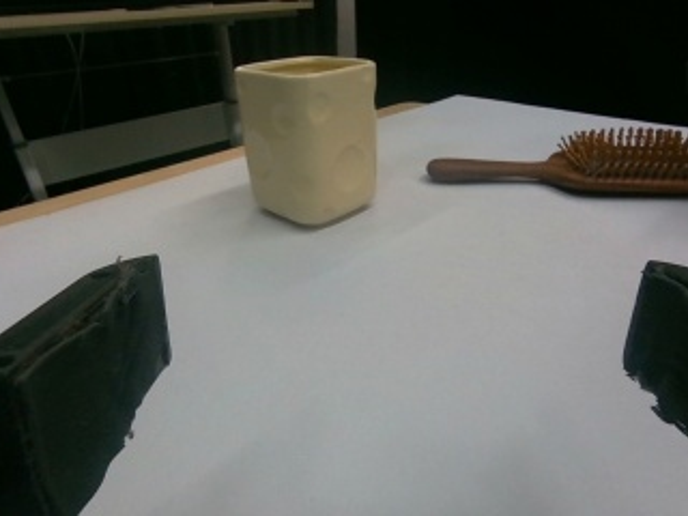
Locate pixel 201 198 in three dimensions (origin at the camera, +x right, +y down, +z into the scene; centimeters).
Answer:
(-12.7, -5.3, 41.7)

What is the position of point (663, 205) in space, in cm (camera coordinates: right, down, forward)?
(25.4, -4.2, 36.4)

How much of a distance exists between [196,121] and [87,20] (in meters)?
0.65

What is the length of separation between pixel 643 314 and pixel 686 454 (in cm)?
13.5

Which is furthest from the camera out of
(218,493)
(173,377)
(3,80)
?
(3,80)

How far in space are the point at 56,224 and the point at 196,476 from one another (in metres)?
0.29

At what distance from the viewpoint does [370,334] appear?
0.801 ft

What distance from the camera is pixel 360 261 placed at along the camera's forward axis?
31.0 centimetres

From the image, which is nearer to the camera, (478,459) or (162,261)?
(478,459)

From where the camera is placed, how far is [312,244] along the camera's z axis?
333 mm

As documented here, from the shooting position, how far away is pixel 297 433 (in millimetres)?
192

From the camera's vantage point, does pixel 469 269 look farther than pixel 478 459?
Yes

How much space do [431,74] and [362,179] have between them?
3.892 feet

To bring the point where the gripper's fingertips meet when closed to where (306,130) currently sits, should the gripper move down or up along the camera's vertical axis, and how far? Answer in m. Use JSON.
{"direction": "up", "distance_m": 0.092}

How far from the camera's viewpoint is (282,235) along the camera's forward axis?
0.35 m

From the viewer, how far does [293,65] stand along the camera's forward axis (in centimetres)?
36.6

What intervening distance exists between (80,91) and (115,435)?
6.152 feet

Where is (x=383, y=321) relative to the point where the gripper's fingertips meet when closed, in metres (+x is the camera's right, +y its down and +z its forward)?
(0.010, 0.027, 0.140)

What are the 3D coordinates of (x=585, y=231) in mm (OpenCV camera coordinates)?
(175, -19, 333)

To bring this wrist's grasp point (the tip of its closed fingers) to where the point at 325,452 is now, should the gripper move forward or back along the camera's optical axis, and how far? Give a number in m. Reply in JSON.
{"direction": "forward", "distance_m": 0.070}

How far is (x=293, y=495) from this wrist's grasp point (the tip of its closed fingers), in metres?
0.10

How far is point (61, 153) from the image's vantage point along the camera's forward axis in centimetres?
156.7

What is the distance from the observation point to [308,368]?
22.4cm

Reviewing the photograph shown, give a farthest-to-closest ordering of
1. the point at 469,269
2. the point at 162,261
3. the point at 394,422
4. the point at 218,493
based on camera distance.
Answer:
the point at 162,261 → the point at 469,269 → the point at 394,422 → the point at 218,493

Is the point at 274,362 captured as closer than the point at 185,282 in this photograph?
Yes

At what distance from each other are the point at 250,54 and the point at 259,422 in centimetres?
218.4

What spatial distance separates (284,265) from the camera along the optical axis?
309 millimetres
